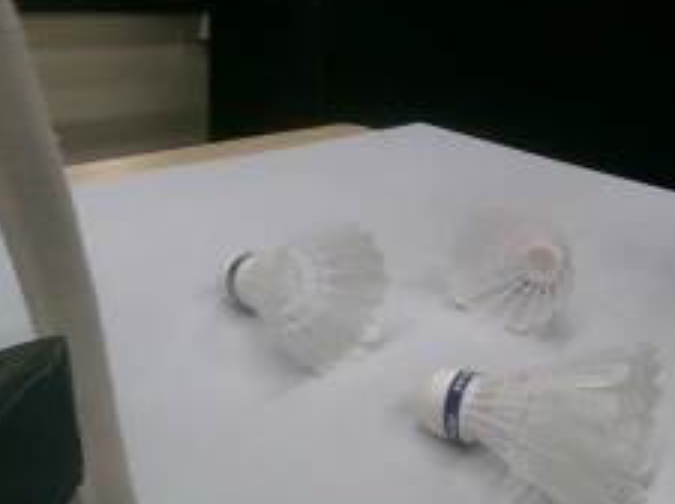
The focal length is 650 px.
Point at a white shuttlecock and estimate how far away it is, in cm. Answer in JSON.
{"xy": [313, 286], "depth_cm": 28.9}
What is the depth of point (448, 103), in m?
1.021
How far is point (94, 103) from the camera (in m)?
1.401
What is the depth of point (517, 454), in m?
0.210
